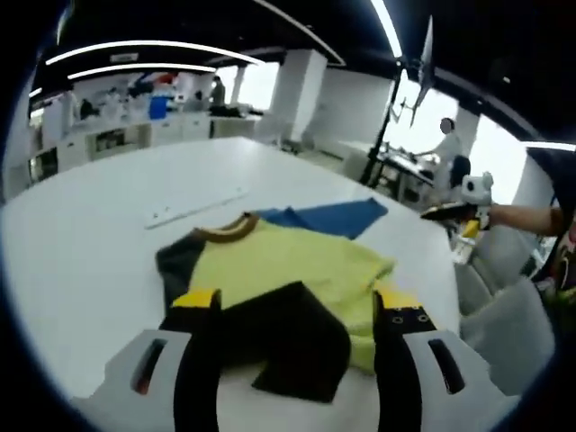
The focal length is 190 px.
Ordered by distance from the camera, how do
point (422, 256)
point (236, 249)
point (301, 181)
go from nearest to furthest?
1. point (236, 249)
2. point (422, 256)
3. point (301, 181)

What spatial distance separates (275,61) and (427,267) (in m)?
5.50

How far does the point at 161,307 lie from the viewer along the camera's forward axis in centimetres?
16.9

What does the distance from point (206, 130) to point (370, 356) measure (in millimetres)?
2557

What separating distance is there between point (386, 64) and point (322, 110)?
208.9 centimetres

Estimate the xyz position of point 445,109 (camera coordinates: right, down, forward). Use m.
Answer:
(3.274, -2.223, 2.762)

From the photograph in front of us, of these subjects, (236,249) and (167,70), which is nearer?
(236,249)

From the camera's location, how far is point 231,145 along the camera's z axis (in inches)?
34.54

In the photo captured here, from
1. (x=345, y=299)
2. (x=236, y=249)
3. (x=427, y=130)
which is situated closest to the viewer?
(x=345, y=299)

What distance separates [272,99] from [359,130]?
2.23 m

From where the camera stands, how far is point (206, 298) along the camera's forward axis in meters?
0.09

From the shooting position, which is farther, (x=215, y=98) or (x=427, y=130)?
(x=215, y=98)

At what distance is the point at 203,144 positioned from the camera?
0.81m

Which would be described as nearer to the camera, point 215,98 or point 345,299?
point 345,299

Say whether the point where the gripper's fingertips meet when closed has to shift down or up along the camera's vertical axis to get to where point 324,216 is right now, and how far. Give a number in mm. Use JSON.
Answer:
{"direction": "up", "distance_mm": 37}

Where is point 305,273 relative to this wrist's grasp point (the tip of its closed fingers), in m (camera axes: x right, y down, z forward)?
(0.018, 0.044, 0.156)

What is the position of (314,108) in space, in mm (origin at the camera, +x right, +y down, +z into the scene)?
(466, -2502, 4188)

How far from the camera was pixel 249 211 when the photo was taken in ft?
1.24

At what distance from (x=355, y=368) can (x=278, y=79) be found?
493.4 centimetres

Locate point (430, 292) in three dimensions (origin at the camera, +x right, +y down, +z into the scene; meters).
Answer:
(0.273, 0.164, 0.289)

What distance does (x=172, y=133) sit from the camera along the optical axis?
1.69 meters

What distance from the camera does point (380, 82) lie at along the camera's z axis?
11.576 ft

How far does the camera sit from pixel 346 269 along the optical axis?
0.30m

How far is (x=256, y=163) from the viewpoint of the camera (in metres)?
0.70

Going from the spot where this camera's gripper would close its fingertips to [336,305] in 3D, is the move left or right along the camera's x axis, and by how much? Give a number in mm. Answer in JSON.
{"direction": "right", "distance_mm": 58}

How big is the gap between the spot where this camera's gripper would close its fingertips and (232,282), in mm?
145

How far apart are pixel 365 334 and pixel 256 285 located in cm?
15.2
